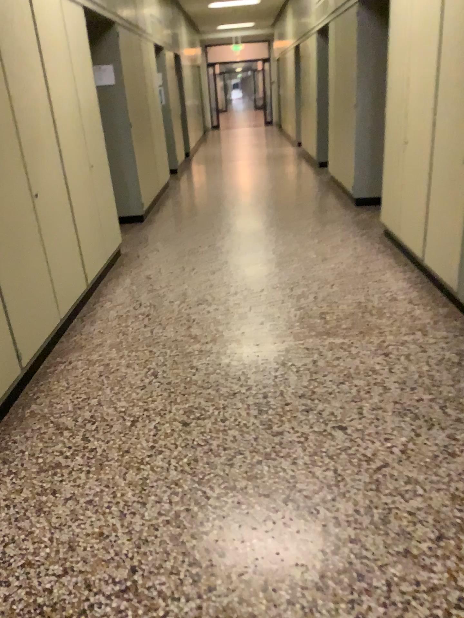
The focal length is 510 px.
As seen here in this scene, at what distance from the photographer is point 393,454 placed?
2133 mm

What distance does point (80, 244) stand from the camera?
3777 mm

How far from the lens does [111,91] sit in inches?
192

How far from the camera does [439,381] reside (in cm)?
260

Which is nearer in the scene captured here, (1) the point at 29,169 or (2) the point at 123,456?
(2) the point at 123,456

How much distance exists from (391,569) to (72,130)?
11.3 feet

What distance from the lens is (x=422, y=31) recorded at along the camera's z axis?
3.56 m

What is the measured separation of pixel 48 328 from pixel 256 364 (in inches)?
50.5

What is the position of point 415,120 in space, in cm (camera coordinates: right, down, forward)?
(138, -136, 379)

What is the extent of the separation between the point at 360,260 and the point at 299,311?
3.75ft

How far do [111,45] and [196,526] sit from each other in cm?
457

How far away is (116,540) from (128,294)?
97.9 inches

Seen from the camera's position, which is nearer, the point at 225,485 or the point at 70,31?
the point at 225,485

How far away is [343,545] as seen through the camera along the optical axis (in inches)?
68.3

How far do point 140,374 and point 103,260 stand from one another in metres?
1.87

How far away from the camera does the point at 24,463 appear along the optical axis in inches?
88.5

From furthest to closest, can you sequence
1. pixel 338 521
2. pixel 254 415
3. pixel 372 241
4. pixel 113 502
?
pixel 372 241, pixel 254 415, pixel 113 502, pixel 338 521

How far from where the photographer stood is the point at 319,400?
2.53m

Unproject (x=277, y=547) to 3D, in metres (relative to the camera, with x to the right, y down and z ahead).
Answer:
(0.16, 0.85, 1.74)

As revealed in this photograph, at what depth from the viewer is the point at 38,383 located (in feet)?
9.39

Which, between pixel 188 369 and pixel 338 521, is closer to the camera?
pixel 338 521

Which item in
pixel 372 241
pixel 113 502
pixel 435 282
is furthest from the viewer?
pixel 372 241

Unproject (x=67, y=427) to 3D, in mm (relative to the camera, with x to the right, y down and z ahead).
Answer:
(-797, 611, 2467)
